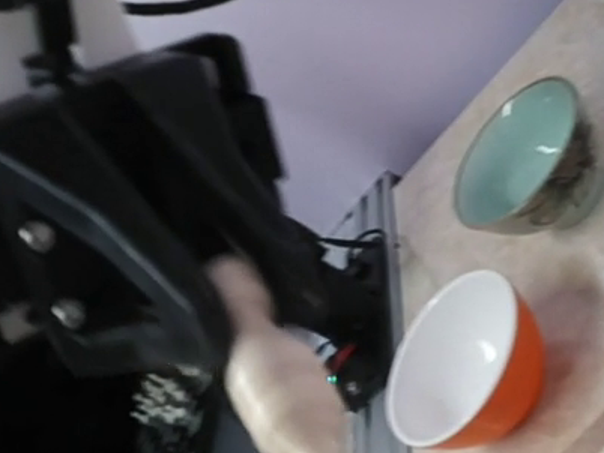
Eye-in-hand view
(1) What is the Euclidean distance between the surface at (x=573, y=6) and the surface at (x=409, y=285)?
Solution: Going straight from the surface at (x=573, y=6) to the surface at (x=409, y=285) covers 301mm.
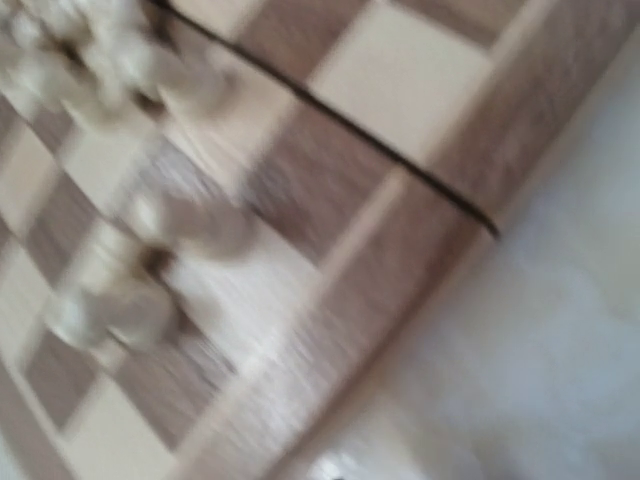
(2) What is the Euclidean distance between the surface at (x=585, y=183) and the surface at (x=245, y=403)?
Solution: Going straight from the surface at (x=585, y=183) to the surface at (x=245, y=403) covers 93mm.
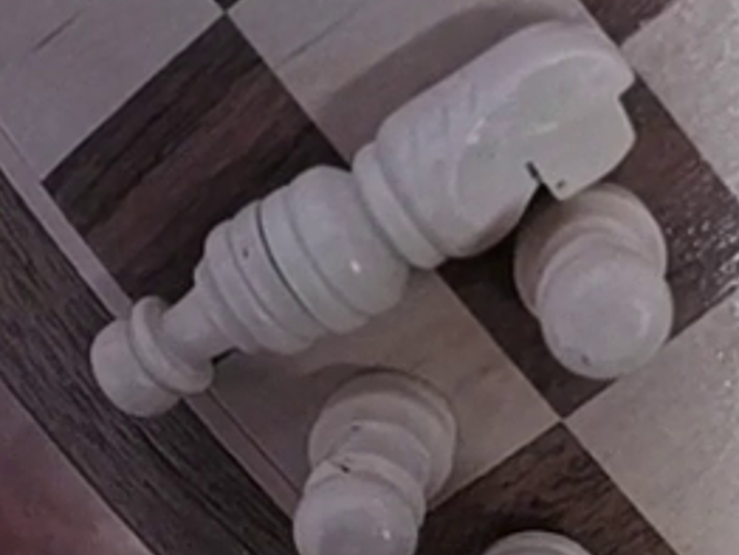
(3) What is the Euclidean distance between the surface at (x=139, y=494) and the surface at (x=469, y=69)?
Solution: Going straight from the surface at (x=139, y=494) to the surface at (x=469, y=69) covers 68mm.
